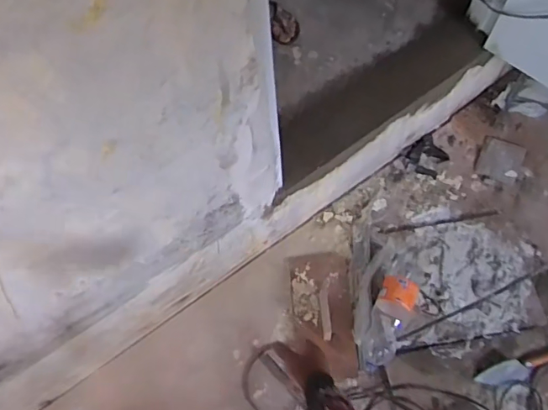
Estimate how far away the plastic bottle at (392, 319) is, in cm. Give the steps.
Endpoints: (406, 277), (370, 372)
Real size ≈ 31.7 cm
Size in the image = √((406 − 370)² + (372 − 277)²) = 102 px
Focal length ≈ 510 px
Depth = focal length × real size ÷ size in the image = 510 × 31.7 ÷ 102 = 158.5 cm
